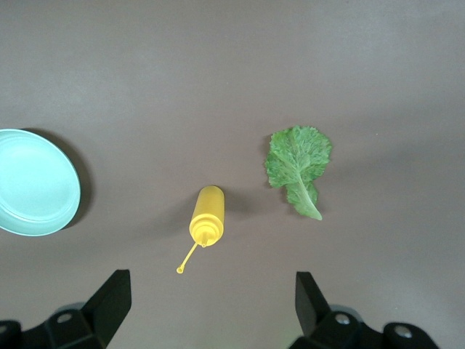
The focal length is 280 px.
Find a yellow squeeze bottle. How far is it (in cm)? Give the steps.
Pixel: (207, 223)
Endpoints: (189, 227), (221, 236)
Size in the image = sqrt((221 - 189)**2 + (236 - 227)**2) = 33 px
Real size ~ 4.7 cm
Depth = focal length * real size / size in the image = 280 * 4.7 / 33 = 39.9 cm
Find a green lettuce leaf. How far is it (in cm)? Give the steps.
Pixel: (298, 158)
Endpoints: (291, 204), (302, 126)
Size in the image = sqrt((302 - 291)**2 + (204 - 126)**2) = 79 px
Real size ~ 14.0 cm
Depth = focal length * real size / size in the image = 280 * 14.0 / 79 = 49.6 cm
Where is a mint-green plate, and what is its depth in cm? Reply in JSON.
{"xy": [39, 179], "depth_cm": 50.9}
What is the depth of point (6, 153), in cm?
49.3
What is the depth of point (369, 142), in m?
0.499
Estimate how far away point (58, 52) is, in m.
0.454
